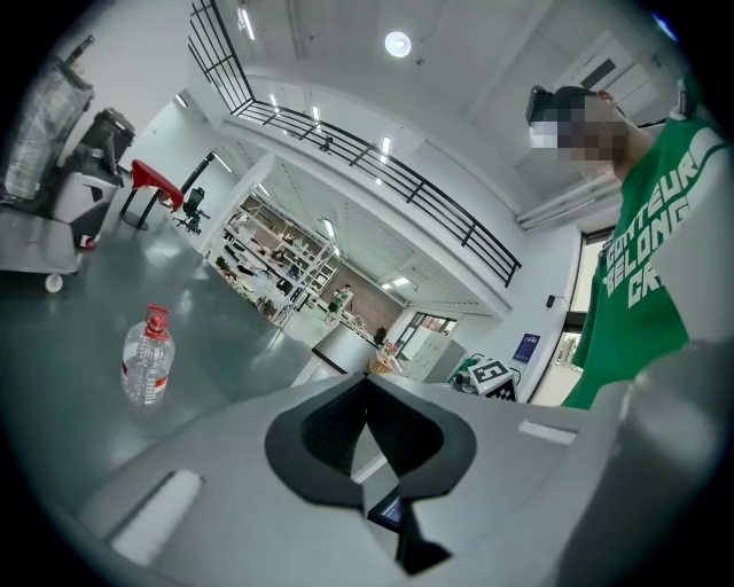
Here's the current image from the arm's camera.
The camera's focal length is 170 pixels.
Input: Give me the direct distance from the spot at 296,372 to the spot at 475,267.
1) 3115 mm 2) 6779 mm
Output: 1) 3115 mm
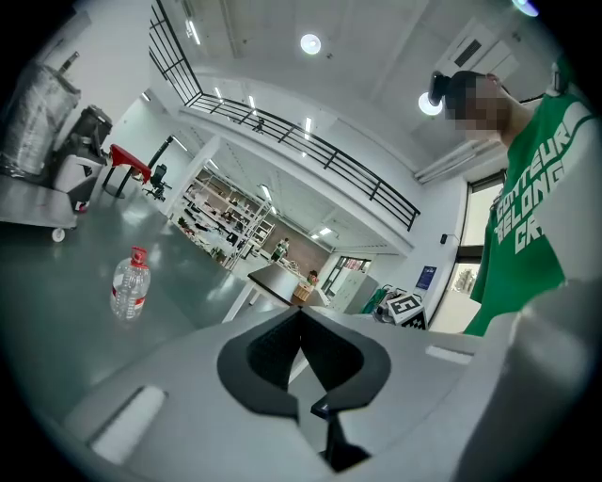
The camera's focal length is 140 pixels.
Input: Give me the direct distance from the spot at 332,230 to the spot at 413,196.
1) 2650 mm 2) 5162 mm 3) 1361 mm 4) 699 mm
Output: 1) 2650 mm
